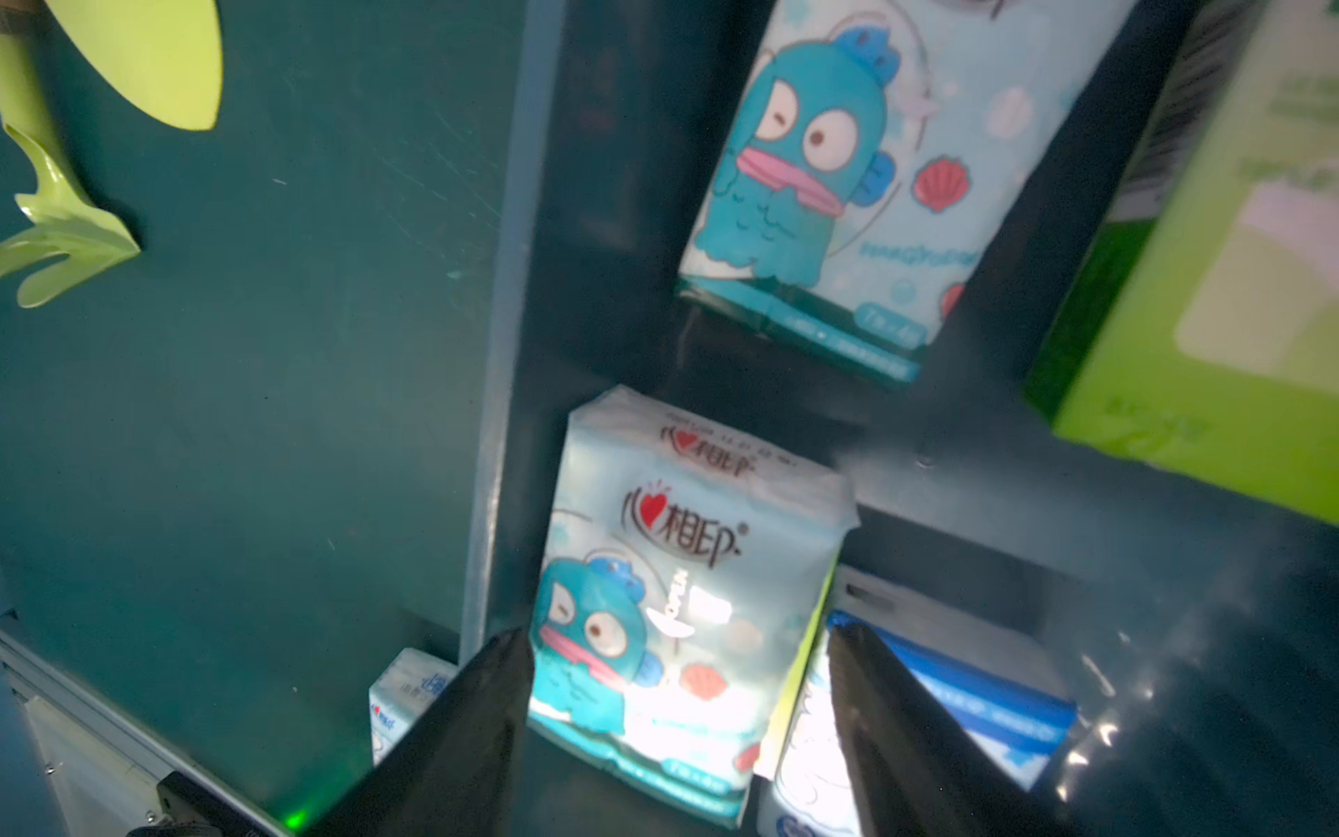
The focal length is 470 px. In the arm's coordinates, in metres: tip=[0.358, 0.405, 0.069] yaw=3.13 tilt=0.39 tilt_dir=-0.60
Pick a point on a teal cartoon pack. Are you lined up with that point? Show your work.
Teal cartoon pack: pixel (904, 106)
Going straight down, the gripper lands at: (671, 666)
Gap right in the picture ≈ 0.035 m
Gap up in the picture ≈ 0.098 m
Picture right, in the arm's axes = (cos(yaw), sin(yaw)) = (cos(3.13), sin(3.13)) = (-1.000, 0.012)
Picture up, in the arm's axes = (-sin(yaw), cos(yaw)) = (-0.012, -1.000)
Move = gap right × picture right + gap up × picture up = 0.035 × (-1.000, 0.012) + 0.098 × (-0.012, -1.000) = (-0.036, -0.098) m
New position = tip + move = (0.358, 0.405) + (-0.036, -0.098) = (0.322, 0.307) m
Length of the move = √((-0.036)² + (-0.098)²) = 0.104 m
Lined up (within 0.02 m)? 0.104 ≥ 0.02, so no
